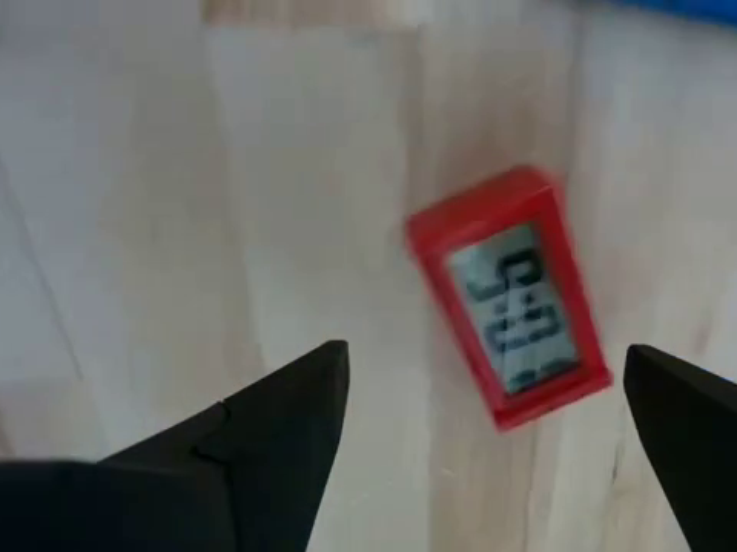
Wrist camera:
Teleop check — nudging the hand 0.04 m forward, would it still be short of the small red clock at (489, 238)? Yes or no?
No.
Is the arm lined up on the small red clock, give or take 0.05 m? Yes or no?
Yes.
